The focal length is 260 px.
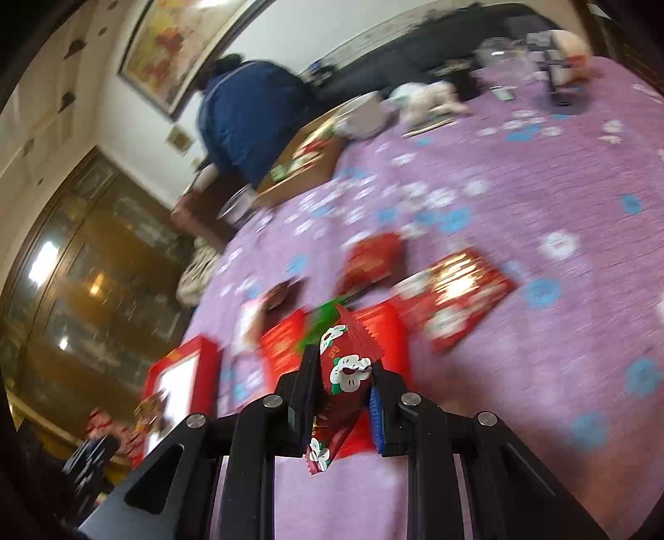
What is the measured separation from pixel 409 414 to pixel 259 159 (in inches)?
37.22

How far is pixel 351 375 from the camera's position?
9.1 centimetres

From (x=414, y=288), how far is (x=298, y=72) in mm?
1742

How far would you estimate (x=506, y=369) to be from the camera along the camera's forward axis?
111 millimetres

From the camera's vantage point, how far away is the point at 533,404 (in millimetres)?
91

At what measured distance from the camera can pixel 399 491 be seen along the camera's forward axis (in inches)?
4.15

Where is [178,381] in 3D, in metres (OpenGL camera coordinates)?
(-0.249, -0.147, -0.320)

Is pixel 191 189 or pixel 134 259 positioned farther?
pixel 134 259

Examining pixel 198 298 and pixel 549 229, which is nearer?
pixel 549 229

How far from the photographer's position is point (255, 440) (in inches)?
2.29

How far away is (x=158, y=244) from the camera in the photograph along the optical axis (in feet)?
8.49

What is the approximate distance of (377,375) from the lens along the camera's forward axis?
3.68 inches

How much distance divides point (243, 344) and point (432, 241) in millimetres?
202

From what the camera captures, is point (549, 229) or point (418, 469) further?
point (549, 229)

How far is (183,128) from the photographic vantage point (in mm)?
1684

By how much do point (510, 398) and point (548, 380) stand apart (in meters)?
0.02

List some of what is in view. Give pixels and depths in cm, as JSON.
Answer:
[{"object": "red wrapper", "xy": [344, 366], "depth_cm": 9.3}, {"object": "loose snacks", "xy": [452, 294], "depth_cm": 14.0}, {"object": "purple tablecloth", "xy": [518, 366], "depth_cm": 10.7}]

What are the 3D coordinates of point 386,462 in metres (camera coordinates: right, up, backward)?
(0.028, -0.102, -0.122)
